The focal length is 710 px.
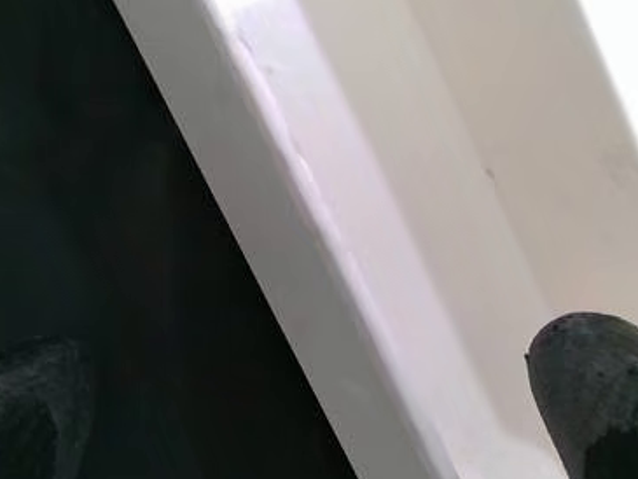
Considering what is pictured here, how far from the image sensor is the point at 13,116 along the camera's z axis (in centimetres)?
13.2

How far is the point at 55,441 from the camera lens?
0.083m

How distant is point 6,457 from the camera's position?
0.232ft

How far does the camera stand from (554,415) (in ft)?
0.270

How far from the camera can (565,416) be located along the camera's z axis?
81mm
